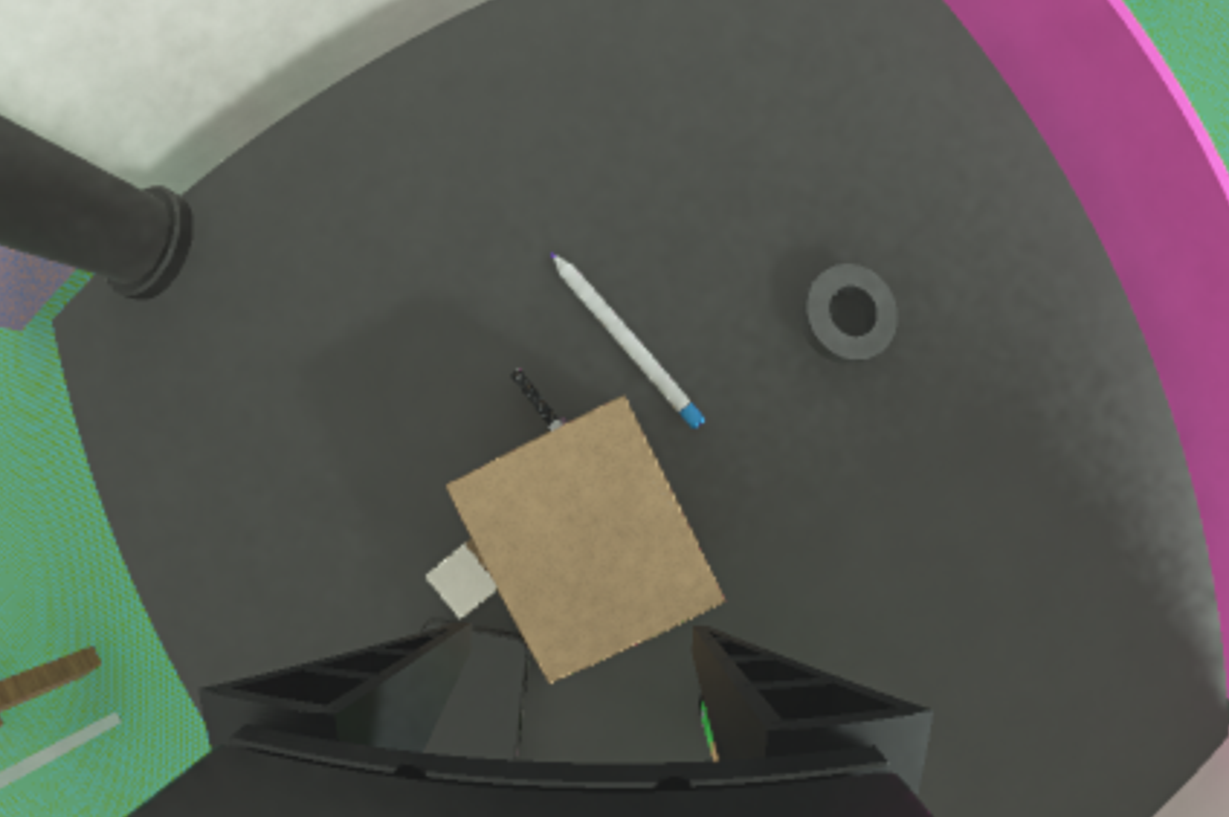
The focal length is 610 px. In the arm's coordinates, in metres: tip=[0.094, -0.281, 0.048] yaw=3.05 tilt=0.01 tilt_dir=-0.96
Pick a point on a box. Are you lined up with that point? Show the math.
Box: pixel (586, 540)
Spot straight below the gripper: (598, 560)
Gap right in the image ≈ -0.005 m
Gap up in the image ≈ 0.010 m
Image right, in the arm's axes = (cos(yaw), sin(yaw)) = (cos(3.05), sin(3.05)) = (-0.996, 0.091)
Image up, in the arm's axes = (-sin(yaw), cos(yaw)) = (-0.091, -0.996)
Move = gap right × image right + gap up × image up = -0.005 × (-0.996, 0.091) + 0.010 × (-0.091, -0.996) = (0.004, -0.010) m
New position = tip + move = (0.094, -0.281) + (0.004, -0.010) = (0.098, -0.291) m
Length of the move = √(0.004² + (-0.010)²) = 0.011 m
Lined up (within 0.02 m)? 0.011 < 0.02, so yes
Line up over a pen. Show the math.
Pen: pixel (630, 343)
Spot straight below the gripper: (598, 560)
Gap right in the image ≈ 0.015 m
Gap up in the image ≈ 0.112 m
Image right, in the arm's axes = (cos(yaw), sin(yaw)) = (cos(3.05), sin(3.05)) = (-0.996, 0.091)
Image up, in the arm's axes = (-sin(yaw), cos(yaw)) = (-0.091, -0.996)
Move = gap right × image right + gap up × image up = 0.015 × (-0.996, 0.091) + 0.112 × (-0.091, -0.996) = (-0.025, -0.110) m
New position = tip + move = (0.094, -0.281) + (-0.025, -0.110) = (0.069, -0.391) m
Length of the move = √((-0.025)² + (-0.110)²) = 0.113 m
Lined up before the move (within 0.02 m)? 0.113 ≥ 0.02, so no
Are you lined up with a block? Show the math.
Block: pixel (462, 580)
Spot straight below the gripper: (598, 560)
Gap right in the image ≈ -0.079 m
Gap up in the image ≈ -0.024 m
Image right, in the arm's axes = (cos(yaw), sin(yaw)) = (cos(3.05), sin(3.05)) = (-0.996, 0.091)
Image up, in the arm's axes = (-sin(yaw), cos(yaw)) = (-0.091, -0.996)
Move = gap right × image right + gap up × image up = -0.079 × (-0.996, 0.091) + (-0.024) × (-0.091, -0.996) = (0.081, 0.017) m
New position = tip + move = (0.094, -0.281) + (0.081, 0.017) = (0.175, -0.264) m
Length of the move = √(0.081² + 0.017²) = 0.083 m
Lined up (within 0.02 m)? 0.083 ≥ 0.02, so no
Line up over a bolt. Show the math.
Bolt: pixel (537, 401)
Spot straight below the gripper: (598, 560)
Gap right in the image ≈ -0.039 m
Gap up in the image ≈ 0.078 m
Image right, in the arm's axes = (cos(yaw), sin(yaw)) = (cos(3.05), sin(3.05)) = (-0.996, 0.091)
Image up, in the arm's axes = (-sin(yaw), cos(yaw)) = (-0.091, -0.996)
Move = gap right × image right + gap up × image up = -0.039 × (-0.996, 0.091) + 0.078 × (-0.091, -0.996) = (0.032, -0.081) m
New position = tip + move = (0.094, -0.281) + (0.032, -0.081) = (0.126, -0.362) m
Length of the move = √(0.032² + (-0.081)²) = 0.087 m
Lined up before the move (within 0.02 m)? 0.087 ≥ 0.02, so no
